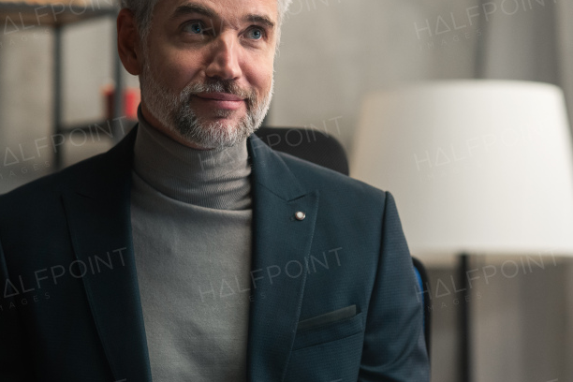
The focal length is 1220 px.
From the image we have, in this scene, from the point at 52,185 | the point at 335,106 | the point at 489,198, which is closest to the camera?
the point at 52,185

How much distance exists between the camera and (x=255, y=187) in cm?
172

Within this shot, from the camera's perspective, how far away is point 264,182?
1.72 m

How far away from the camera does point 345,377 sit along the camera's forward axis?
1.62 meters

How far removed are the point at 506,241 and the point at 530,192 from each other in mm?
150

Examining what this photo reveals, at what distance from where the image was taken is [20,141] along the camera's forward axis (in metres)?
3.23

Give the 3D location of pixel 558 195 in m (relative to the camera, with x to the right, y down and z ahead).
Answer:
(0.66, 0.01, 2.90)

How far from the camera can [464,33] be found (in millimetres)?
3647

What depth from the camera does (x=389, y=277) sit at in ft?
5.60

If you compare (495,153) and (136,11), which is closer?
(136,11)

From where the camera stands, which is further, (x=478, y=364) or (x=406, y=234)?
(x=478, y=364)

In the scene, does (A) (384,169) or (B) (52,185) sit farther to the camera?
(A) (384,169)

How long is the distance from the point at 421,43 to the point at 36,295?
7.27 ft

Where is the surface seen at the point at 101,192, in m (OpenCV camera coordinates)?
(-0.25, 0.00, 1.69)

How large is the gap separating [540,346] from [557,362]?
0.07 meters

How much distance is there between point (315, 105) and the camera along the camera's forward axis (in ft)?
11.4

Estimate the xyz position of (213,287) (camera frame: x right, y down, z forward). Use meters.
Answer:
(-0.10, 0.13, 1.67)

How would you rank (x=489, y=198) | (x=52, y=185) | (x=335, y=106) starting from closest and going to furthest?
(x=52, y=185) → (x=489, y=198) → (x=335, y=106)

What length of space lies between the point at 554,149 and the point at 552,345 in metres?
0.70

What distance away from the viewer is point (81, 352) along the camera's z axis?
1575mm

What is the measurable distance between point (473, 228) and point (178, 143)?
1.28 meters

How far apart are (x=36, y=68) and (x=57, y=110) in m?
0.13

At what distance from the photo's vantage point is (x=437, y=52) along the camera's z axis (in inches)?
143
